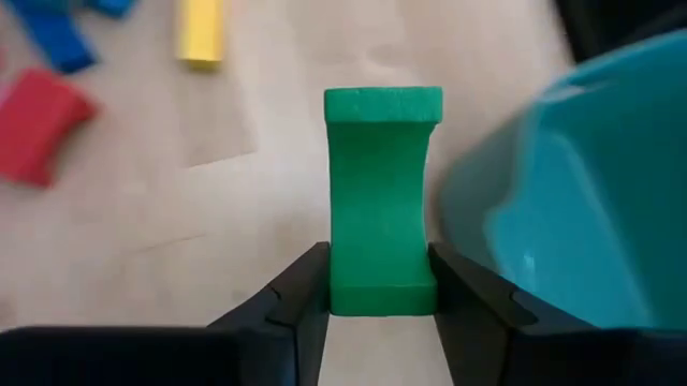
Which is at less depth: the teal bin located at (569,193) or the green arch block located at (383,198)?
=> Out of the teal bin located at (569,193) and the green arch block located at (383,198), closest to the camera is the green arch block.
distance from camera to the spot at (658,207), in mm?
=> The z-distance from the camera to the spot at (658,207) is 275 millimeters.
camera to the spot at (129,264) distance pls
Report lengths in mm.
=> The spot at (129,264) is at a depth of 217 millimeters.
